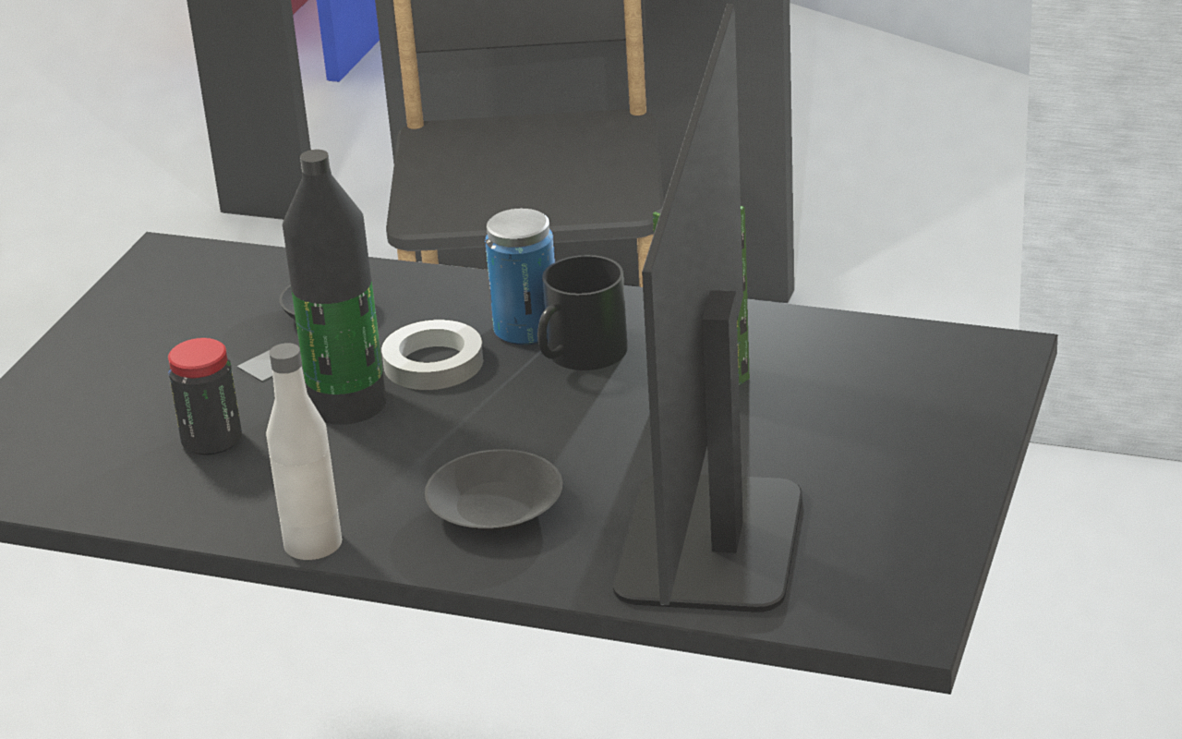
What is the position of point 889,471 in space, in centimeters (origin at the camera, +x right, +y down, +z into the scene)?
(31.4, 10.7, 248.5)

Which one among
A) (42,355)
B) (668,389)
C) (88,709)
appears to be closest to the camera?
(668,389)

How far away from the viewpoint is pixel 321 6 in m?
5.217

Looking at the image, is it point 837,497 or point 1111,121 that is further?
point 1111,121

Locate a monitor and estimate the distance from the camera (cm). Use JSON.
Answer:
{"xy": [703, 388], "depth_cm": 226.3}

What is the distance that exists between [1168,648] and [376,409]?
1.395 m

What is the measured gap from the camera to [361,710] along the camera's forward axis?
3.429 m

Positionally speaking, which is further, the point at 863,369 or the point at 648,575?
the point at 863,369

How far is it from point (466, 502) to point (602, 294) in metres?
0.317

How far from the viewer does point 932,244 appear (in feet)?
14.800

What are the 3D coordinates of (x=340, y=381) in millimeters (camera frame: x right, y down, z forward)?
(-275, 14, 2597)

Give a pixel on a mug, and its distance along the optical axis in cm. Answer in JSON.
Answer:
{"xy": [584, 313], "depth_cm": 265.5}

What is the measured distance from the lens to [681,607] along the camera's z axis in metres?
2.306

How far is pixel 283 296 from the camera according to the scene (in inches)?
111.20

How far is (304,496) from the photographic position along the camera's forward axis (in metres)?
2.371

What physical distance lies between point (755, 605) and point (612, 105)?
2087mm

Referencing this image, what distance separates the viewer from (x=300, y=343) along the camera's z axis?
2600 mm

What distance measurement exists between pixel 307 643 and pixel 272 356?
1338 mm

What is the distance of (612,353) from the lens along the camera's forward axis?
2.694 m
